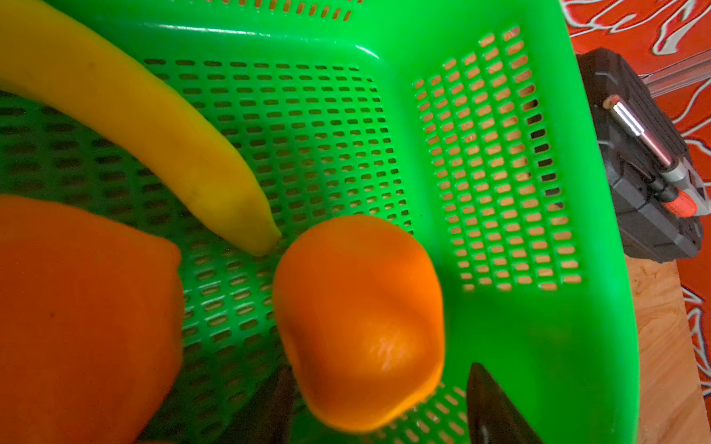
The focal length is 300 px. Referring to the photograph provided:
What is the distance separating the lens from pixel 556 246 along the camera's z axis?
15.1 cm

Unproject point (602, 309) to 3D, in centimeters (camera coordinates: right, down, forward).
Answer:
(12.2, 4.0, 14.1)

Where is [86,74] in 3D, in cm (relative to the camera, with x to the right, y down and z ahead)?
(-8.4, -4.4, 10.0)

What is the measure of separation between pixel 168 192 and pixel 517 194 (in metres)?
0.172

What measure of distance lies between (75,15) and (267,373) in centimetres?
16.1

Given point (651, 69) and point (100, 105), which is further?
point (651, 69)

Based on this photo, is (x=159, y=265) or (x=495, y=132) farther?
(x=495, y=132)

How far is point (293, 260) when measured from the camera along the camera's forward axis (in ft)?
0.347

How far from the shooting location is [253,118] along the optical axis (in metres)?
0.159

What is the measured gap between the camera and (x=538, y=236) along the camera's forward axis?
15.8 cm

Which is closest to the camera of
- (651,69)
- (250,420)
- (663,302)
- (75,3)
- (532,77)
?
(250,420)

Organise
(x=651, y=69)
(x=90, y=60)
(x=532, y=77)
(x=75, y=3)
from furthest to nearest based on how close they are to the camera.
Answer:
(x=651, y=69) → (x=532, y=77) → (x=75, y=3) → (x=90, y=60)

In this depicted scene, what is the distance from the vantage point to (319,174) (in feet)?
0.554

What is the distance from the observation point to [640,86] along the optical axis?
0.271 m

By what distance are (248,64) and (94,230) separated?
0.356 ft

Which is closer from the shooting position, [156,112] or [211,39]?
[156,112]

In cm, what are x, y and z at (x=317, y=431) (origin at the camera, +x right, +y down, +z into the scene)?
(-1.8, 9.6, 15.5)

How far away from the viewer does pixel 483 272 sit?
185 mm

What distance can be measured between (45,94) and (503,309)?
0.218 metres

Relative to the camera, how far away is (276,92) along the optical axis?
163 millimetres

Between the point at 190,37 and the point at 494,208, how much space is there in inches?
7.04

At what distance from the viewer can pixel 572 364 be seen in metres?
0.146

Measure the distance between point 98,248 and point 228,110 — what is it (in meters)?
0.089
